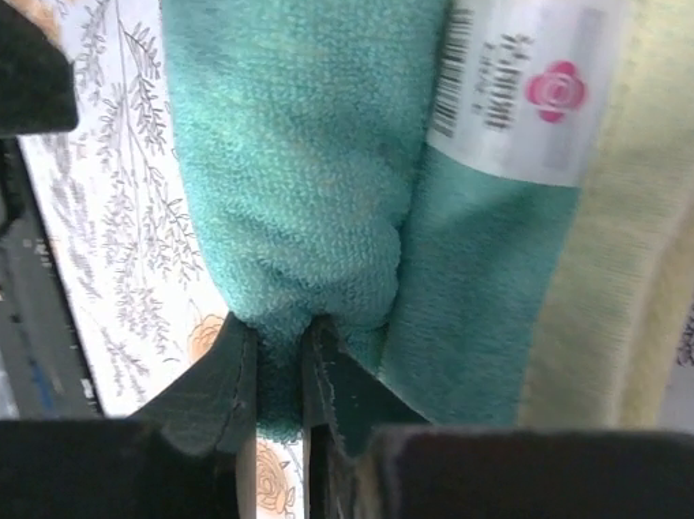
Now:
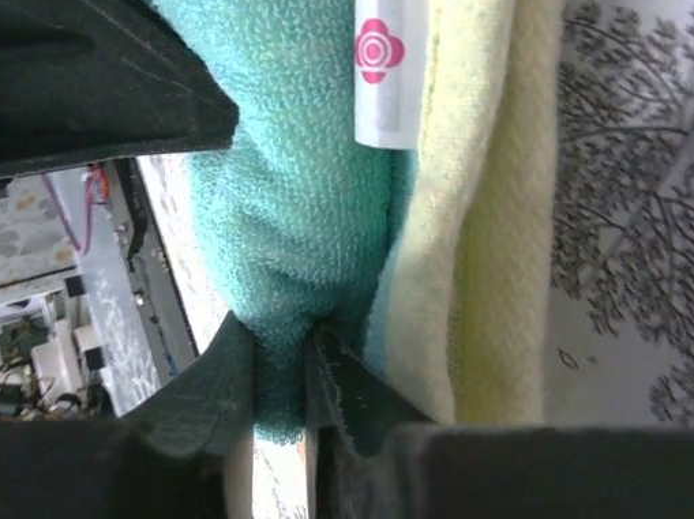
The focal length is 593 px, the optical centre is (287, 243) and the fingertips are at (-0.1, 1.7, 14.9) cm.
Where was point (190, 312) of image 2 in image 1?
[80, 314]
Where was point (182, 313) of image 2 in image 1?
[65, 314]
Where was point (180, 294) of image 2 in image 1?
[67, 293]
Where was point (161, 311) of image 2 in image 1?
[29, 309]
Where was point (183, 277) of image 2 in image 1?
[76, 274]
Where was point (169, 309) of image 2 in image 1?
[44, 309]
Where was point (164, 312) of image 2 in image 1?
[33, 311]
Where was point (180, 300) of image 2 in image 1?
[66, 299]
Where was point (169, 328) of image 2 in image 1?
[39, 330]
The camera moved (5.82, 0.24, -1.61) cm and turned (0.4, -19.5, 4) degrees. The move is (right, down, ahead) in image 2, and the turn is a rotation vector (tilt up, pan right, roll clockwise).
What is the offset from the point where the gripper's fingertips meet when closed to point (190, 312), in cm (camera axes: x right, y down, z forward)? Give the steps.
Same point in image 1: (80, 314)
Lens distortion: small
Without the rotation = (80, 314) rotated by (-0.4, 19.5, -4) degrees = (295, 321)
Shift in x = 295 - 190 = 105 px
Pixels from centre = 295 - 287 = 8 px
Depth = (focal length * move right - pixels from centre * move ahead) / shift = (593 * 5.82 - 8 * (-1.61)) / 105 = (3451.26 - (-12.88)) / 105 = 3464.14 / 105 = 33.0 cm
Right of the camera = (x - centre x) * depth / focal length = (190 - 287) * 33.0 / 593 = -5.4 cm
Down from the camera = (y - centre y) * depth / focal length = (312 - 243) * 33.0 / 593 = 3.8 cm
From the fingertips = (right, down, depth) - fingertips = (-5.4, 3.8, 33.0) - (-0.1, 1.7, 14.9) = (-5.3, 2.1, 18.1) cm
Between the fingers? no
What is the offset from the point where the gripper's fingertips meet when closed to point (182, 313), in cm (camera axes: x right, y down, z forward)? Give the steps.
Same point in image 1: (65, 314)
Lens distortion: small
Without the rotation = (65, 314) rotated by (-0.4, 19.5, -4) degrees = (281, 321)
Shift in x = 281 - 182 = 99 px
Pixels from centre = 281 - 287 = -6 px
Depth = (focal length * move right - pixels from centre * move ahead) / shift = (593 * 5.82 - (-6) * (-1.61)) / 99 = (3451.26 - 9.66) / 99 = 3441.6 / 99 = 34.8 cm
Right of the camera = (x - centre x) * depth / focal length = (182 - 287) * 34.8 / 593 = -6.2 cm
Down from the camera = (y - centre y) * depth / focal length = (313 - 243) * 34.8 / 593 = 4.1 cm
From the fingertips = (right, down, depth) - fingertips = (-6.2, 4.1, 34.8) - (-0.1, 1.7, 14.9) = (-6.1, 2.4, 19.9) cm
Between the fingers? no
